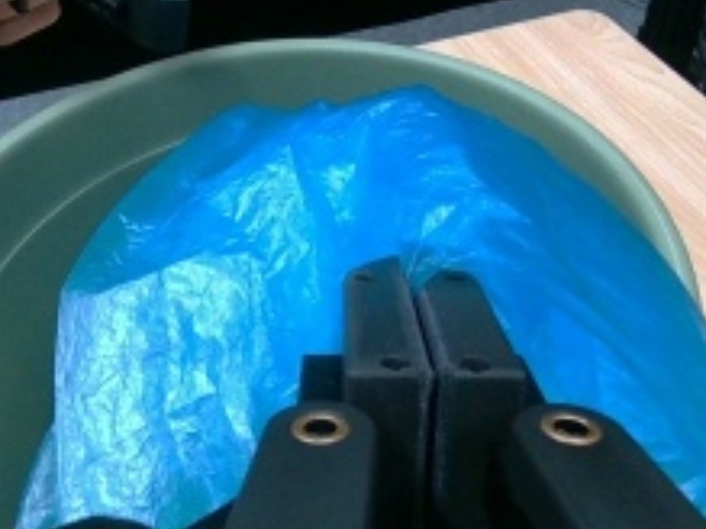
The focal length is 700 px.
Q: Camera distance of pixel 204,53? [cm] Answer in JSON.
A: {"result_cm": 25.9}
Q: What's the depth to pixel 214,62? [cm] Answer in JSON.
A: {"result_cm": 25.9}
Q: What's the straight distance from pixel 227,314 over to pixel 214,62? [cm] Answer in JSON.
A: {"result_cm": 15.2}
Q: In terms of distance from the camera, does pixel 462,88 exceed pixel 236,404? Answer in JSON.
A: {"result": true}
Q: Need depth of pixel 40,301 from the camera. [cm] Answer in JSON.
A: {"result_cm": 24.9}
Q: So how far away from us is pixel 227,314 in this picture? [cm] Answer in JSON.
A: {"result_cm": 13.5}
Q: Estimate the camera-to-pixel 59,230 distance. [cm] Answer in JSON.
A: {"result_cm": 25.0}
